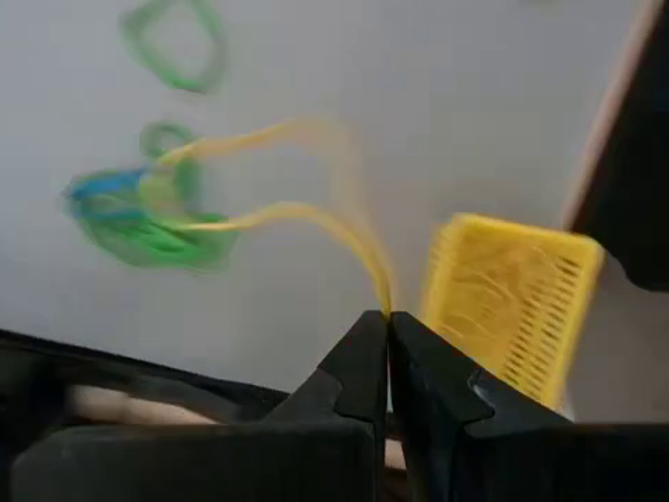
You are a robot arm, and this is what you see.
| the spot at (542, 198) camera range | 36.0 centimeters |
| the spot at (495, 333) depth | 36.3 centimeters |
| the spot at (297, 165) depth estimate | 31.5 centimeters |
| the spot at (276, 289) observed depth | 32.9 centimeters |
